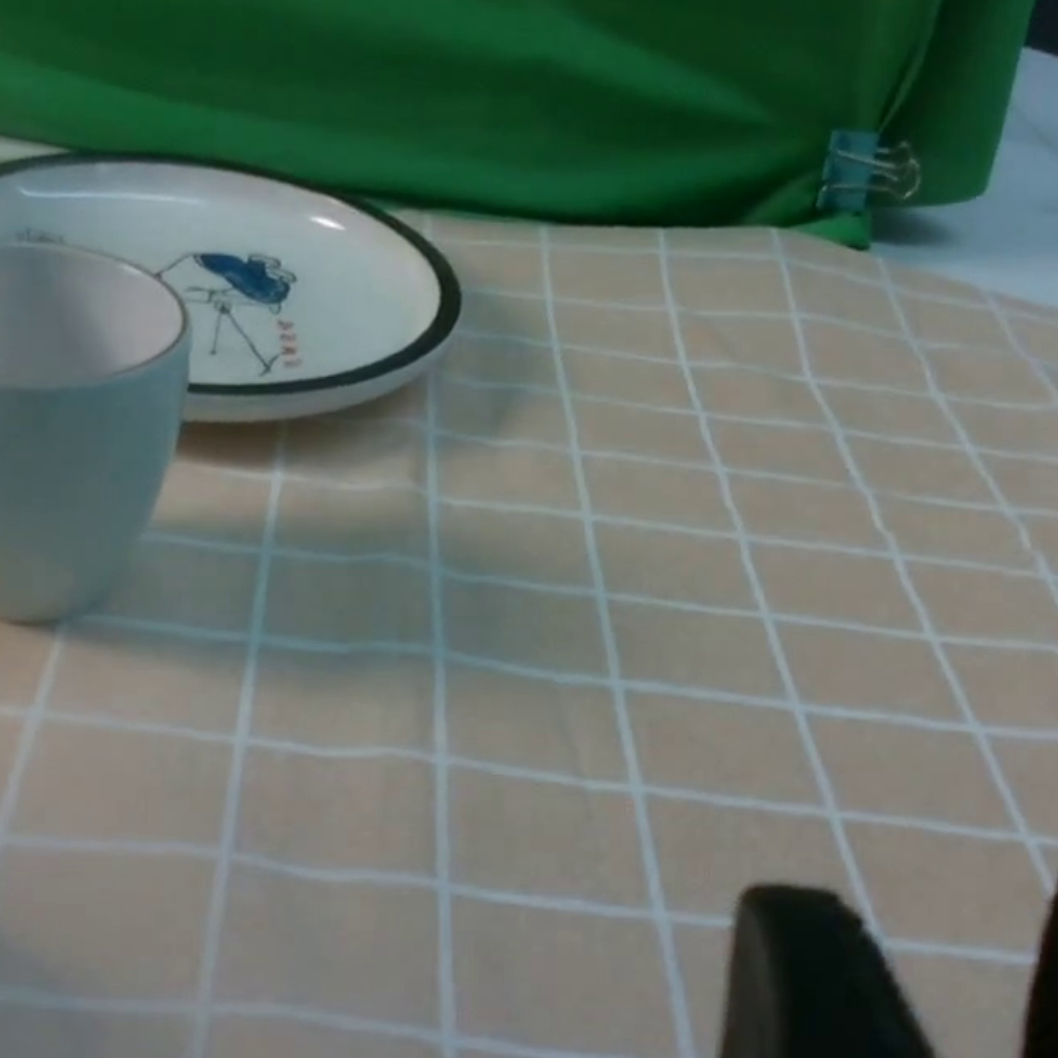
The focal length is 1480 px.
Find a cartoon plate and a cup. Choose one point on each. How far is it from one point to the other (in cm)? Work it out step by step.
Cartoon plate: at (318, 287), depth ≈ 54.2 cm
Cup: at (27, 333), depth ≈ 38.2 cm
Gap across the image ≈ 8.0 cm
Depth gap = 54.2 - 38.2 = 16.0 cm
Distance = √(gap across the image² + depth gap²) = √(8.0² + 16.0²) = 17.9 cm
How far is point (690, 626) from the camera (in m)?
0.419
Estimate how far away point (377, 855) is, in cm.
32.9
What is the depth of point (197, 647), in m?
0.378
